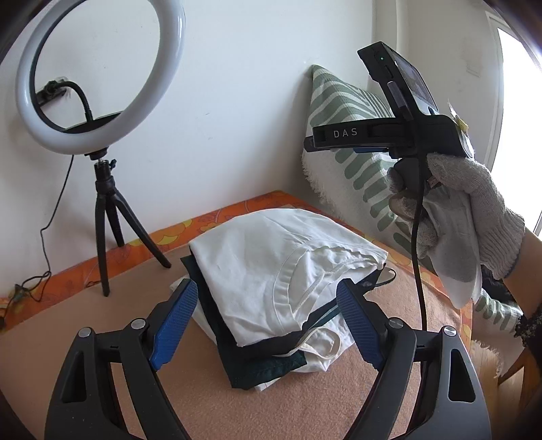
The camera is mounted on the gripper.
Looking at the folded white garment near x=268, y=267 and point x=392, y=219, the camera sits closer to the folded white garment near x=268, y=267.
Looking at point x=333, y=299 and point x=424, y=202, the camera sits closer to point x=424, y=202.
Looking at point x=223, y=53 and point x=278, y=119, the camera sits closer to point x=223, y=53.
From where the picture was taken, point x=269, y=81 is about 16.7in away.
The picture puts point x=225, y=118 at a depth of 16.0in.
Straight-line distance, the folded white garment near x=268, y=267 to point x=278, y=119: 17.0in.
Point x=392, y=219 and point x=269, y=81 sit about 18.4in from each other.
